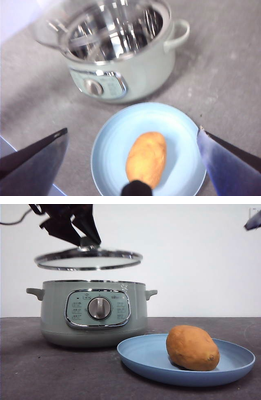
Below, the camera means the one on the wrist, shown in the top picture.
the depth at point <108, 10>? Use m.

0.449 metres

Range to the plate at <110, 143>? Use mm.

358 millimetres

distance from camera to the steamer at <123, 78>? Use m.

0.336 metres

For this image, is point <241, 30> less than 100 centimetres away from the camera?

yes

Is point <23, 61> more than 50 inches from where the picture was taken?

no

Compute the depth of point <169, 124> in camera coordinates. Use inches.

14.2 inches

